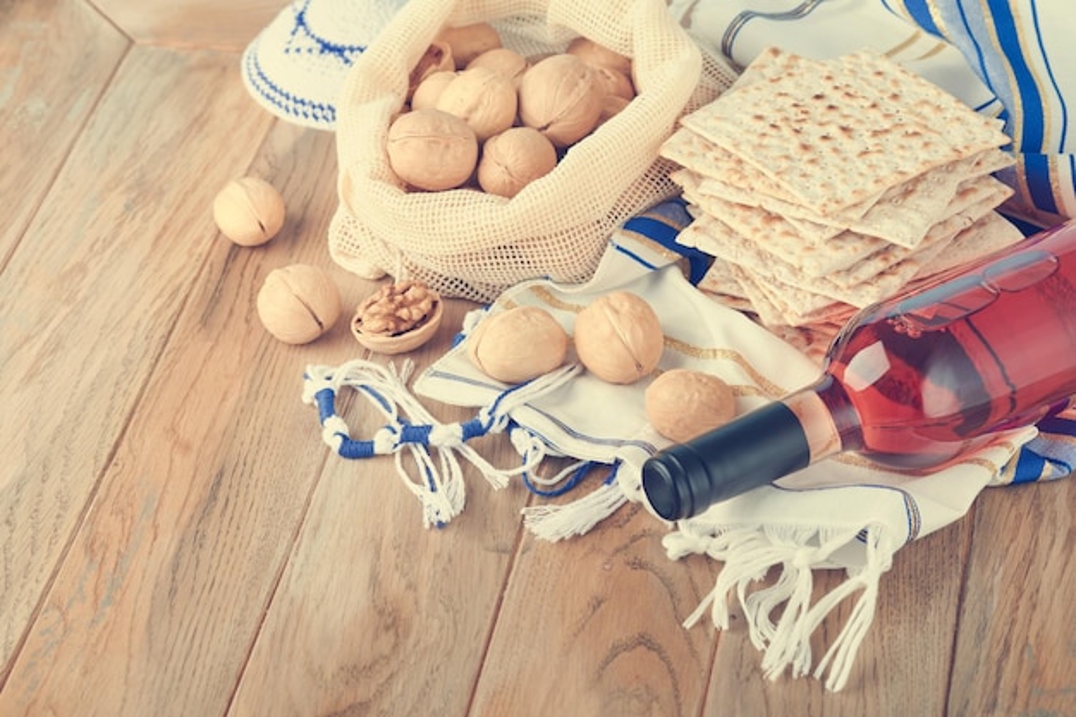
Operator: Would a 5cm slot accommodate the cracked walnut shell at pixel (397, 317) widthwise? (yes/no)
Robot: yes
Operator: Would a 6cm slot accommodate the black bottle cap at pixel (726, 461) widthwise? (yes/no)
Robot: yes
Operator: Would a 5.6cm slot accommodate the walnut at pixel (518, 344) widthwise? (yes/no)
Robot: yes
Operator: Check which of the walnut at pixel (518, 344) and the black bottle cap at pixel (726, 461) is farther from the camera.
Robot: the walnut
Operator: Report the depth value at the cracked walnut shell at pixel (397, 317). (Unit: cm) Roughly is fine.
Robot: 84cm
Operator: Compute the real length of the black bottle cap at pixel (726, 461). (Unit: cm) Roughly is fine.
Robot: 6cm
